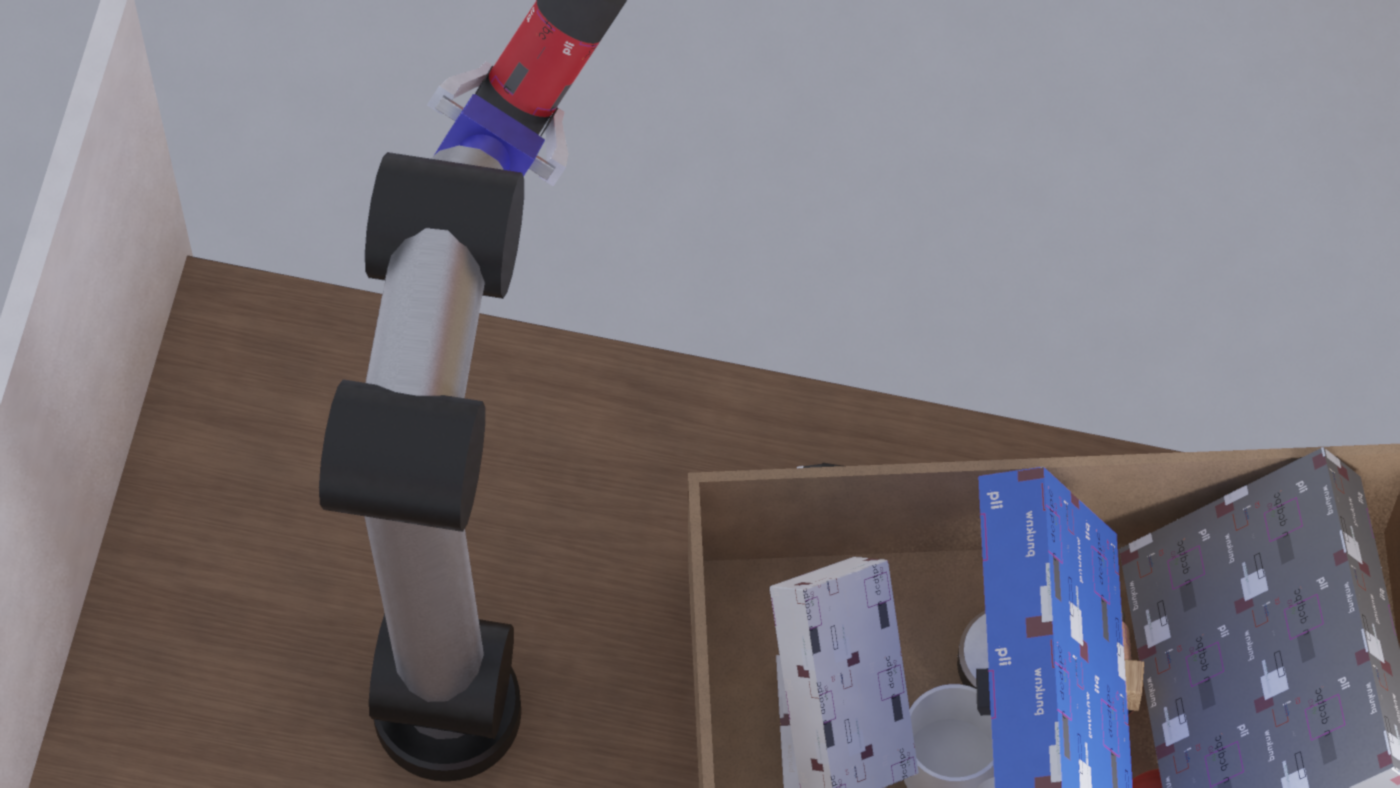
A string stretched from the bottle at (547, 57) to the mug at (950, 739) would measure 0.66 m.
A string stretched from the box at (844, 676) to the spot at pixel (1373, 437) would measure 1.24 m.
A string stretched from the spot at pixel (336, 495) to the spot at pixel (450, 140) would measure 0.38 m.
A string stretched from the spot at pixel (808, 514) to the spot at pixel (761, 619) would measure 0.11 m.
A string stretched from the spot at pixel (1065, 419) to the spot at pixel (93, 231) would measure 1.40 m.
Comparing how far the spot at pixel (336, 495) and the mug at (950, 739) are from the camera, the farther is the mug at (950, 739).
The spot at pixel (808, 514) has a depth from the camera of 3.60 m.
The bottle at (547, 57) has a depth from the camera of 3.42 m.
